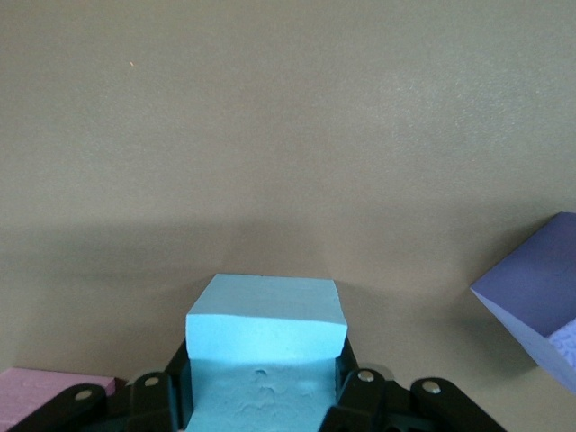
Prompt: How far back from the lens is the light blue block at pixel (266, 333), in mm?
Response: 124 mm.

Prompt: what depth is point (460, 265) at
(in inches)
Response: 7.0 in.

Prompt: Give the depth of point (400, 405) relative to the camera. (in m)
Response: 0.106 m.

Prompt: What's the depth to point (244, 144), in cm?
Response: 17.6 cm.

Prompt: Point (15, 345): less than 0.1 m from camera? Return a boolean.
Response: False

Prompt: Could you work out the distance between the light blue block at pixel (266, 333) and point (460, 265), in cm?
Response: 11.2 cm.

